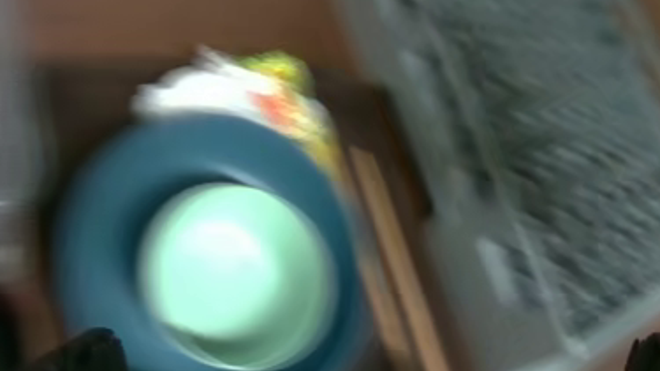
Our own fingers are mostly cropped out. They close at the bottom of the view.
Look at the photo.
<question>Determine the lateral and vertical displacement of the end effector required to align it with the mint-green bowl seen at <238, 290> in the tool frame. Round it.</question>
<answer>4 in left, 7 in down</answer>
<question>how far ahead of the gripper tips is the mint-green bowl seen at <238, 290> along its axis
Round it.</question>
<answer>about 10 in</answer>
